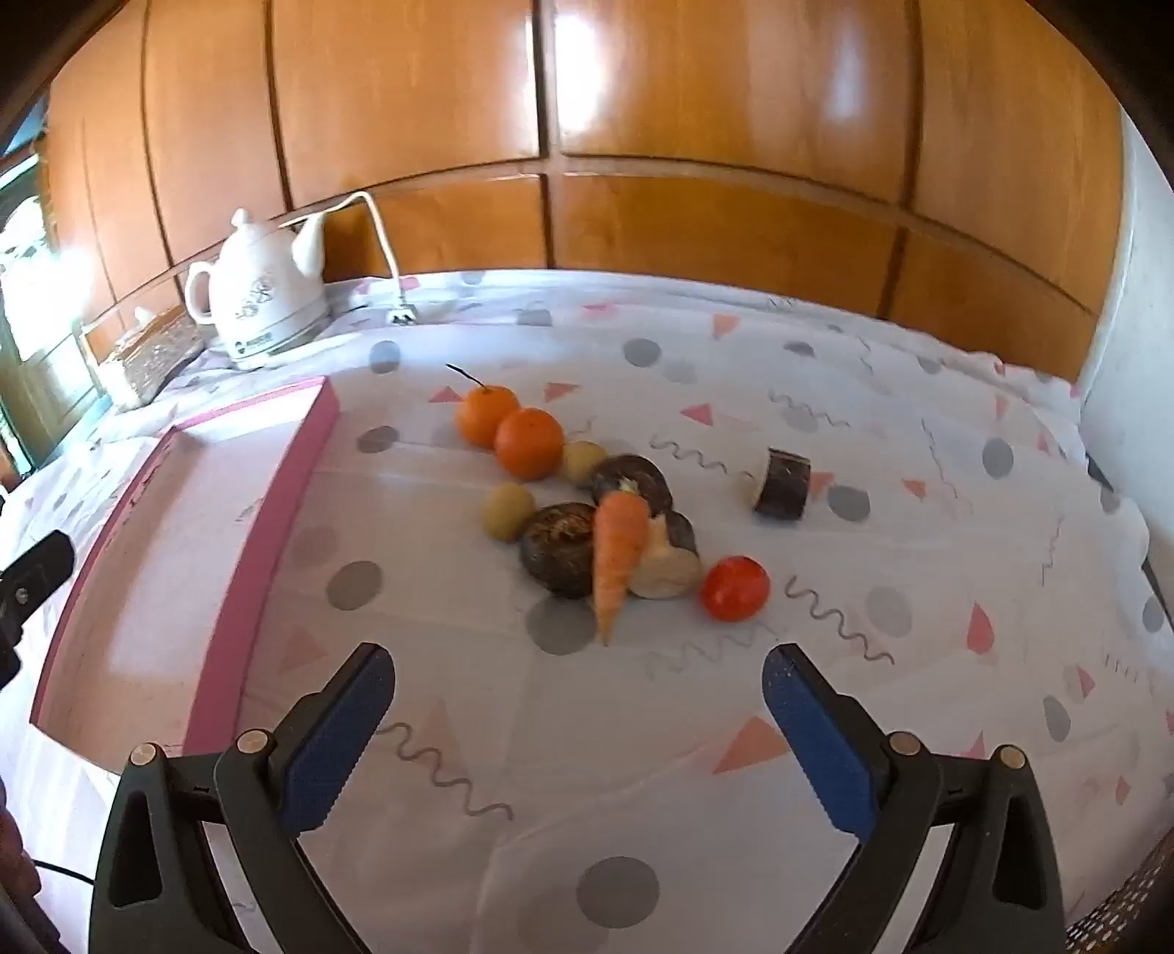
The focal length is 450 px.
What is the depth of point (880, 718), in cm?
15.7
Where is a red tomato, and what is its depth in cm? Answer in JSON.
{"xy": [735, 588], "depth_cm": 18.7}
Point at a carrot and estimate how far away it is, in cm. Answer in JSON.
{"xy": [621, 514], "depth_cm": 18.9}
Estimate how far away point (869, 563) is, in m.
0.225
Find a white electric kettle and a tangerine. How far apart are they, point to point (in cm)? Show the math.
White electric kettle: at (266, 293), depth ≈ 37.5 cm
Tangerine: at (527, 445), depth ≈ 24.4 cm
Difference across the image ≈ 38.2 cm
Depth difference = 37.5 − 24.4 = 13.1 cm
Total distance = √(difference across the image² + depth difference²) = √(38.2² + 13.1²) = 40.4 cm
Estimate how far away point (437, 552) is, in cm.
22.0
